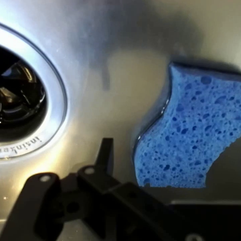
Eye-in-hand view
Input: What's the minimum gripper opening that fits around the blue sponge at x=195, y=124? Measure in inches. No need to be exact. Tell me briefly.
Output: About 3 inches across.
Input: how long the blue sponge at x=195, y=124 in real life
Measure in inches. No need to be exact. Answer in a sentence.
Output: I'd guess 4 inches.
